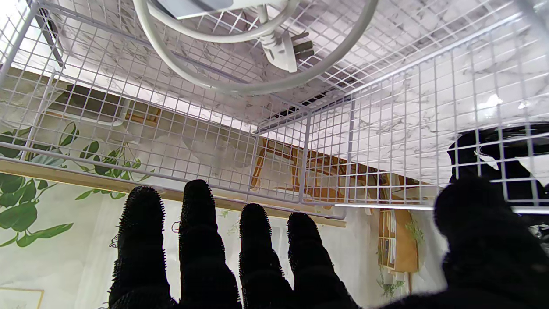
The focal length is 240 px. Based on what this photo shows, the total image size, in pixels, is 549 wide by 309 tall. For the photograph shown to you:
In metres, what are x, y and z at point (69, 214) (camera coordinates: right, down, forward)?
(-0.497, 0.147, 0.557)

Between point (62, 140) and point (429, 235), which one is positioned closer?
point (62, 140)

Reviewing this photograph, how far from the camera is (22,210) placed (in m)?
0.52

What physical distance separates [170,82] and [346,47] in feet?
1.08

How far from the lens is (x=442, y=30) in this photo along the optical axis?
0.709ft

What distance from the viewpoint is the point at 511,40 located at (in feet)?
0.71

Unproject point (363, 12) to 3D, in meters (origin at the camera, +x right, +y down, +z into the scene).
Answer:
(0.048, -0.077, 0.131)

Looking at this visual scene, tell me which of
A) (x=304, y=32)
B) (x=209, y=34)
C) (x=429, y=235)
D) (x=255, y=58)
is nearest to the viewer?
(x=209, y=34)

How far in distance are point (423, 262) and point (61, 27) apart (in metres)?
1.46

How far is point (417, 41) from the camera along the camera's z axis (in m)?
0.23

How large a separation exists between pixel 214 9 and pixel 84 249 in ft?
2.19

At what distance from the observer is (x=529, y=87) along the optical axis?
27.5 cm

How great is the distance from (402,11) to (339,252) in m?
0.85

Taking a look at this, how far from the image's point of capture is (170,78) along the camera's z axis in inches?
14.89

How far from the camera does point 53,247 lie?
20.86 inches

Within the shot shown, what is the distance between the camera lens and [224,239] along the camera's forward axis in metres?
0.70

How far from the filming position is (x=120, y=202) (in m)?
0.61

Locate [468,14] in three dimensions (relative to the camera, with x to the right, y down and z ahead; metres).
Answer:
(0.157, -0.113, 0.198)

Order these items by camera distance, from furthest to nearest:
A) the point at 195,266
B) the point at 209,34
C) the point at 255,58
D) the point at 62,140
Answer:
1. the point at 62,140
2. the point at 255,58
3. the point at 209,34
4. the point at 195,266

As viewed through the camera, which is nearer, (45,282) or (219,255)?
(219,255)

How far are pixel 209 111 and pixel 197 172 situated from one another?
276 mm

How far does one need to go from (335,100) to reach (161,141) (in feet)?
1.76

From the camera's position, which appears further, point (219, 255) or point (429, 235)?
point (429, 235)
